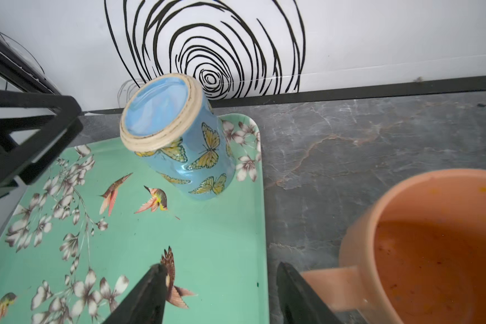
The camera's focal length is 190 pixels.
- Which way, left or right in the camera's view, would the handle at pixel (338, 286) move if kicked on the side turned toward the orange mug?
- left
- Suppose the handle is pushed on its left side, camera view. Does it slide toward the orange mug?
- yes
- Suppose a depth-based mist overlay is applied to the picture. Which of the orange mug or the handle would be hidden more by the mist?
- the orange mug
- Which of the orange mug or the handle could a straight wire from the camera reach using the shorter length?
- the handle
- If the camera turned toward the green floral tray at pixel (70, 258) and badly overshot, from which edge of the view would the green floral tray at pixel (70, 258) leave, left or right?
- right
